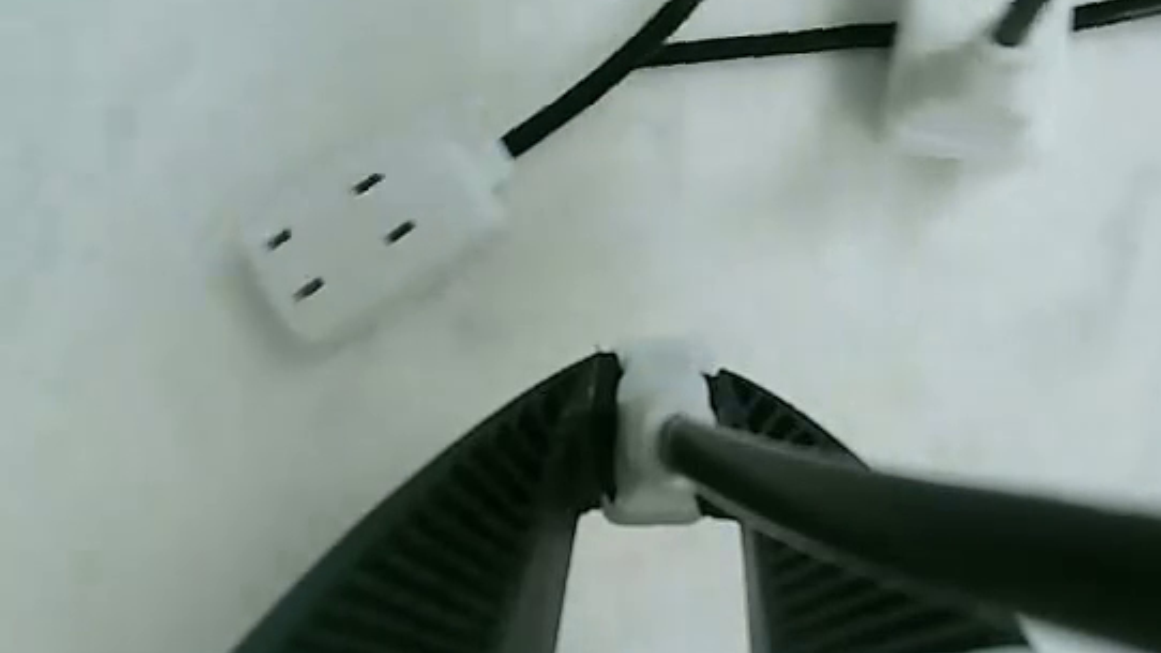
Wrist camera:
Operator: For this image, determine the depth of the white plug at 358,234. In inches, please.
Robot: 8.5 in
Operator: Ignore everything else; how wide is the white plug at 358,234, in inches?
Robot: 1.4 in
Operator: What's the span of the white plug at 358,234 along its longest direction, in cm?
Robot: 6.1 cm
